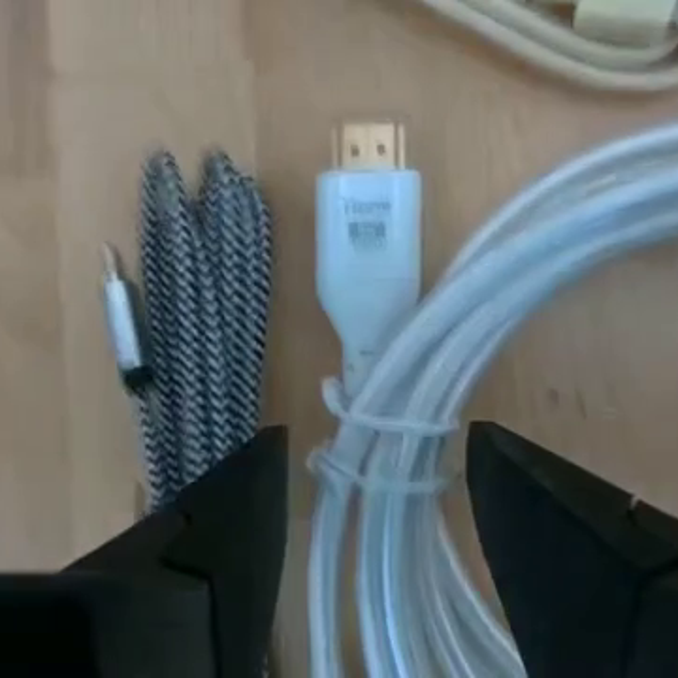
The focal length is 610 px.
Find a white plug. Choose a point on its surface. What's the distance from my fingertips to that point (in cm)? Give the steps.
Where the fingertips would meet: at (376, 447), depth ≈ 10.9 cm
White plug: at (371, 253), depth ≈ 11.5 cm
Forward = object depth - fingertip depth = 11.5 - 10.9 = 0.6 cm
Right of the fingertips ≈ 0.0 cm
Down from the fingertips ≈ -3.5 cm
Straight-line distance = sqrt(forward^2 + right^2 + down^2) = sqrt(0.6^2 + 0.0^2 + (-3.5)^2) = 3.6 cm
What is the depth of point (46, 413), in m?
0.140
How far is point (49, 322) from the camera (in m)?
0.140
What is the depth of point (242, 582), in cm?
6.9
